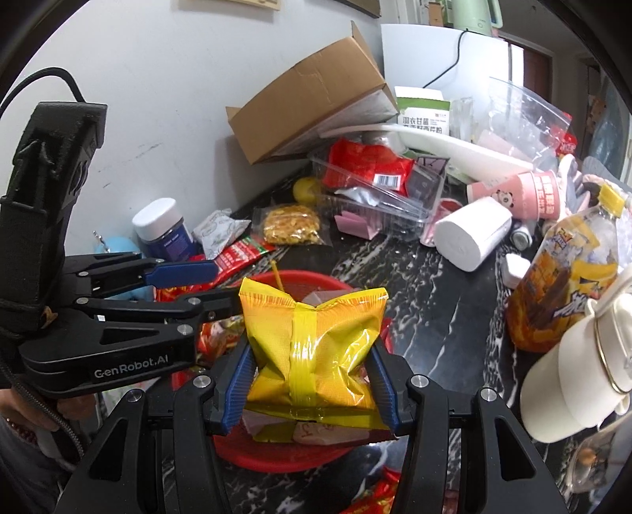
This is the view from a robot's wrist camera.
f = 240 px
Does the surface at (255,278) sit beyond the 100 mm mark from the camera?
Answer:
yes
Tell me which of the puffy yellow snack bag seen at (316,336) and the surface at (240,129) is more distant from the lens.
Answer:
surface at (240,129)
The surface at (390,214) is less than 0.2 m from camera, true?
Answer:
no
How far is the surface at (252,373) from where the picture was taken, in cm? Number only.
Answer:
9.6
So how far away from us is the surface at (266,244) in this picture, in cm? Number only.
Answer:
35.1
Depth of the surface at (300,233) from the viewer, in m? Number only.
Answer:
0.344
